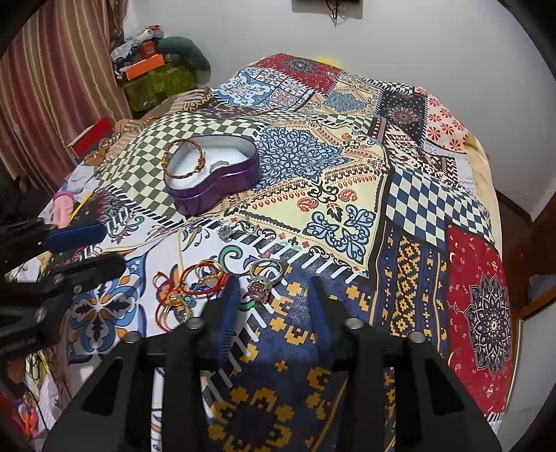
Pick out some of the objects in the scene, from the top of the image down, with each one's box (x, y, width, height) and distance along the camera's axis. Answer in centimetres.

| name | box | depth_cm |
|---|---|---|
| patchwork bedspread | [50, 54, 462, 398] | 18.1 |
| green container | [124, 63, 73, 49] | 111.8 |
| purple heart-shaped box | [164, 135, 96, 82] | 19.0 |
| beaded bracelet | [161, 138, 45, 41] | 21.5 |
| silver ring | [217, 224, 16, 18] | 15.5 |
| silver ring | [250, 258, 34, 28] | 14.0 |
| red string bracelet | [153, 261, 76, 71] | 13.4 |

